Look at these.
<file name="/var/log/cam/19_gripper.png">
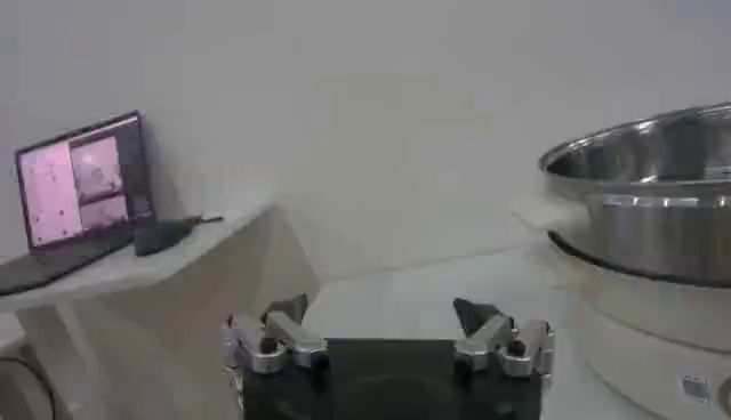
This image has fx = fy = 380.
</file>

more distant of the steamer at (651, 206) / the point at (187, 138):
point at (187, 138)
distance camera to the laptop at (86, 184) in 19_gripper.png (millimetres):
845
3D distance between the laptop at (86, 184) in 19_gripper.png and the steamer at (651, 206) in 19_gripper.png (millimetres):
1014
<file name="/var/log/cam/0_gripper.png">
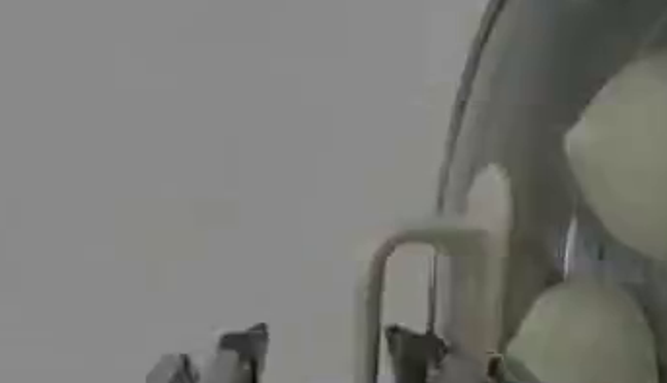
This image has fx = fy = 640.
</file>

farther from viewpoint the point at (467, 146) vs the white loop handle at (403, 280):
white loop handle at (403, 280)
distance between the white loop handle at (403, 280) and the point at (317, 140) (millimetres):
138
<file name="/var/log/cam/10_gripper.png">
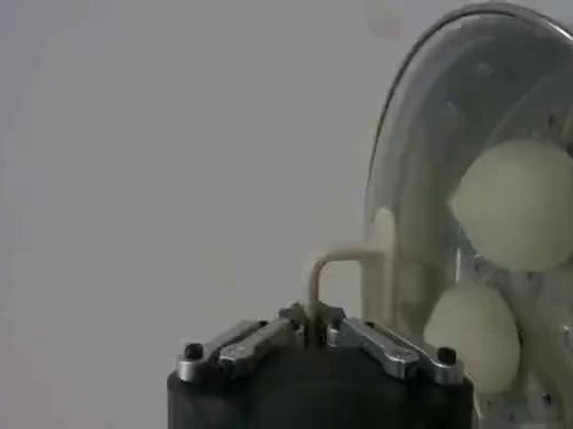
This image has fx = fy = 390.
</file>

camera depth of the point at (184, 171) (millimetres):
520
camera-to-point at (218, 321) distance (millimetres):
532
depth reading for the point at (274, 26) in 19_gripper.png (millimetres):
717
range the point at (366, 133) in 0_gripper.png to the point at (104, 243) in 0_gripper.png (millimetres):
238
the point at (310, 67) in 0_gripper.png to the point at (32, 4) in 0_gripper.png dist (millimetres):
231
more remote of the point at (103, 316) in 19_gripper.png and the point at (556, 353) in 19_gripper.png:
point at (103, 316) in 19_gripper.png
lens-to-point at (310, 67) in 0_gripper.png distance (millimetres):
530
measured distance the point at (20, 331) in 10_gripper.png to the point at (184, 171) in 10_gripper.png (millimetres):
307
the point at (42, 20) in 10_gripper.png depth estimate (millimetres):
510
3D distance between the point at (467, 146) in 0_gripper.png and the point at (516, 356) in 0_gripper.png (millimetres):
99
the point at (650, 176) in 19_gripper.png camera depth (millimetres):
450
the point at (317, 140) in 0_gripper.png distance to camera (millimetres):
535
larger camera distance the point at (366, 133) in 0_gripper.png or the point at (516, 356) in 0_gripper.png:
point at (366, 133) in 0_gripper.png
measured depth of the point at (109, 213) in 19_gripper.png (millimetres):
827
